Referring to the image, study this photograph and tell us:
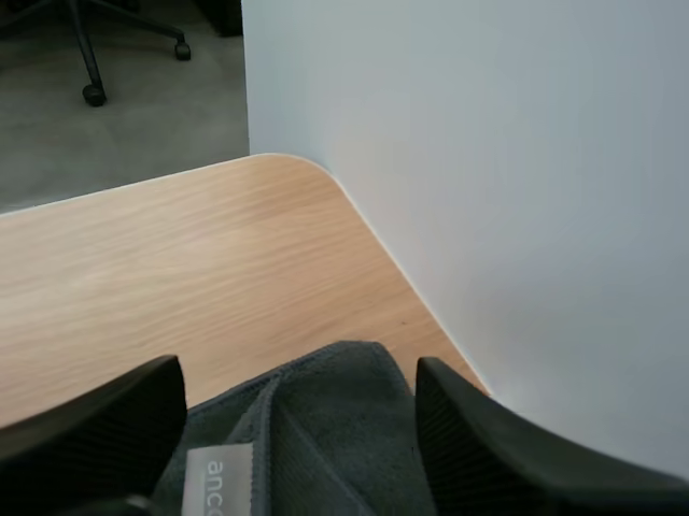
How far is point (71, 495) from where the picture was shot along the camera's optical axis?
71 mm

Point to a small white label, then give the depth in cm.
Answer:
(219, 473), 16.2 cm

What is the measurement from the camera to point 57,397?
0.183m

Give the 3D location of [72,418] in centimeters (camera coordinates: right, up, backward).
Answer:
(-5.0, -2.8, -7.4)

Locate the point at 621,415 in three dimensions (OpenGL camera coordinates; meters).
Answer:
(0.101, -0.057, -0.152)

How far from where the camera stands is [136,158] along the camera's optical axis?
124.6 cm

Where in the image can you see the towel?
(323, 430)

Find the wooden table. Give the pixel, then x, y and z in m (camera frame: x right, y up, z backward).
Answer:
[162,258], at (-0.104, 0.002, -0.232)

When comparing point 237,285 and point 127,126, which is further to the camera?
point 127,126

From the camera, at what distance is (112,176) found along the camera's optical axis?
3.923 feet

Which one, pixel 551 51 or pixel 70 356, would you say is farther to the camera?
pixel 70 356

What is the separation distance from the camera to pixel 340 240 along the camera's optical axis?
0.260 meters

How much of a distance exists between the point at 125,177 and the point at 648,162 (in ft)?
4.355

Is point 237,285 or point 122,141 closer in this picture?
point 237,285

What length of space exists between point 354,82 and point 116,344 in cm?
18.2

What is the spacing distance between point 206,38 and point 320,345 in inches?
72.17

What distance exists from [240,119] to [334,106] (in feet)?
4.217

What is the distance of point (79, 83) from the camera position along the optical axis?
1.403 metres

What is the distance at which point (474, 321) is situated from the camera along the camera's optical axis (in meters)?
0.210

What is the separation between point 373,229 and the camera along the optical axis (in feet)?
0.879
